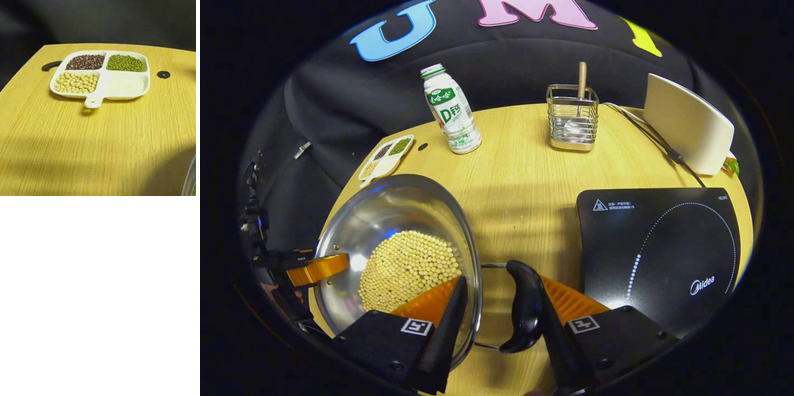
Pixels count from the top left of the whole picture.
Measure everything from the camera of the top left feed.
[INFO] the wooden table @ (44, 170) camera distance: 201 mm
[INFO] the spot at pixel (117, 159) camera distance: 211 mm
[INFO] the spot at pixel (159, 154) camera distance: 214 mm
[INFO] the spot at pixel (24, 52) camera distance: 562 mm
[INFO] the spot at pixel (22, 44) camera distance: 546 mm
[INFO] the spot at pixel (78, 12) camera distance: 503 mm
